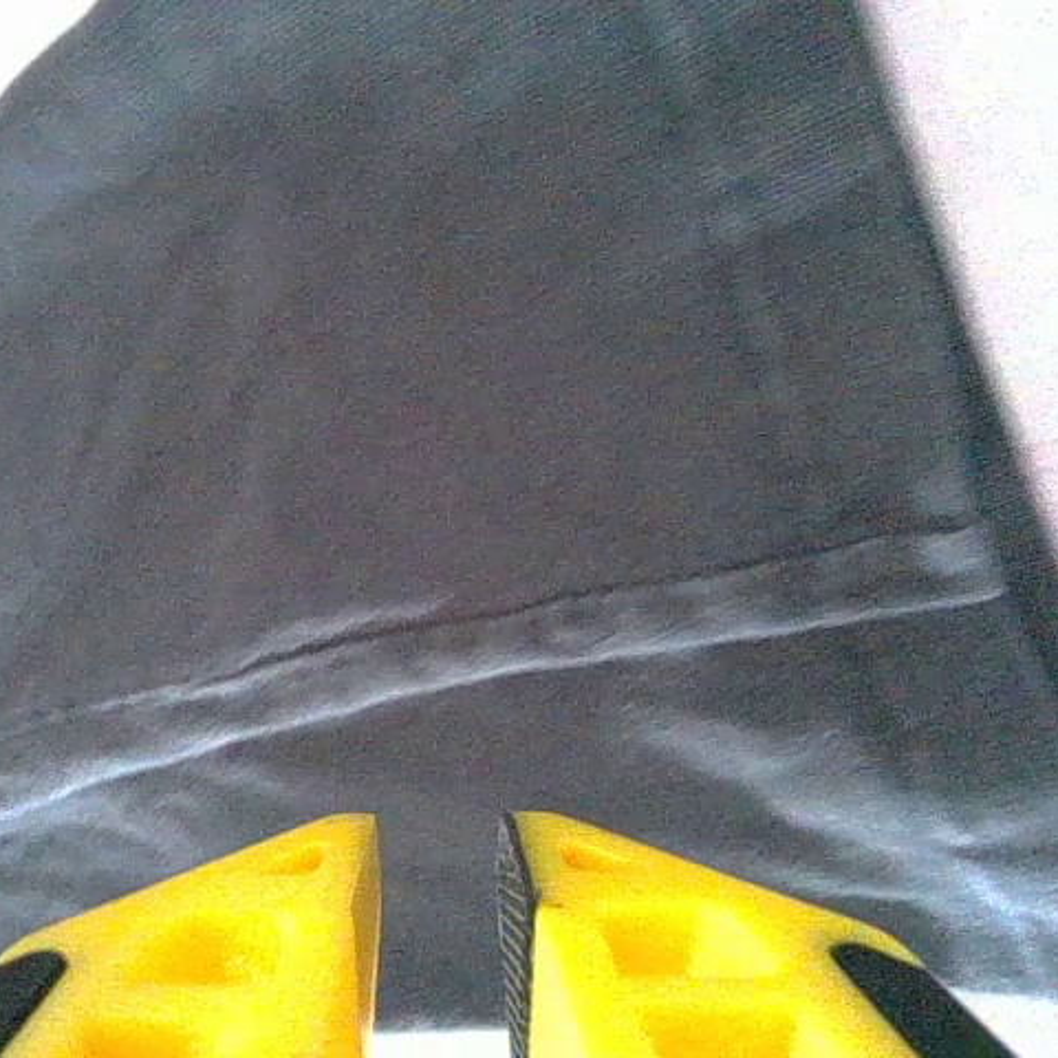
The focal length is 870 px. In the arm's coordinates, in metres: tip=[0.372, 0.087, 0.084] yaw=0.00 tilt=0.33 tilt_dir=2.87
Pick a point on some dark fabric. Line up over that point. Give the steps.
Dark fabric: pixel (439, 417)
Where the gripper would land: (549, 611)
Offset right in the picture: about -0.024 m
Offset up in the picture: about 0.029 m
Picture right, in the arm's axes = (cos(yaw), sin(yaw)) = (cos(0.00), sin(0.00)) = (1.000, 0.000)
Picture up, in the arm's axes = (-sin(yaw), cos(yaw)) = (0.000, 1.000)
Move = offset right * picture right + offset up * picture up = -0.024 * (1.000, 0.000) + 0.029 * (0.000, 1.000) = (-0.024, 0.029) m
Target = tip + move = (0.372, 0.087) + (-0.024, 0.029) = (0.348, 0.116) m
Length of the move = sqrt((-0.024)^2 + 0.029^2) = 0.038 m
Already lined up (within 0.02 m)? 0.038 >= 0.02, so no
